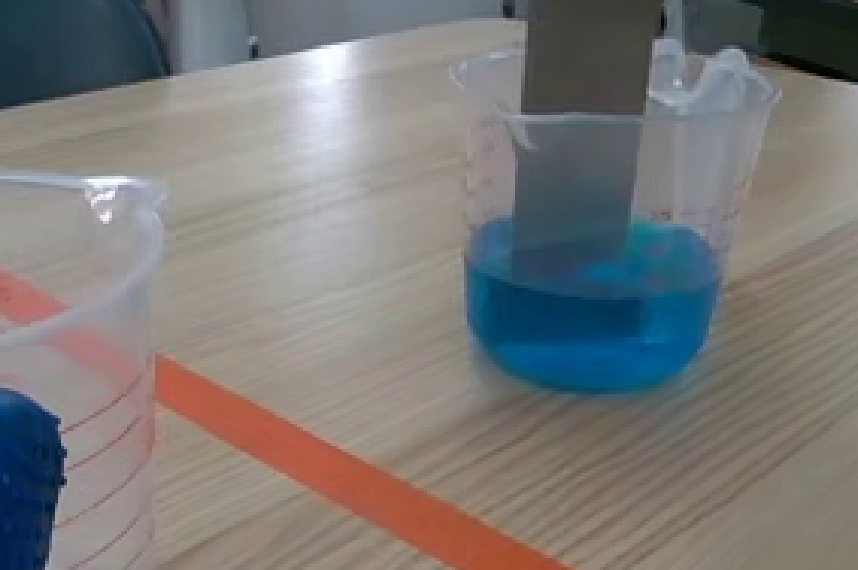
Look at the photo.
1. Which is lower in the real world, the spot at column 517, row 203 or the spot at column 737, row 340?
It's the spot at column 737, row 340.
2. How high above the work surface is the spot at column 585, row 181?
Its height is 2.7 in.
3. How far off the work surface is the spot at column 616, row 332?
It's 0.9 in up.
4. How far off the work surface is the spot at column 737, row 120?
It's 3.3 in up.
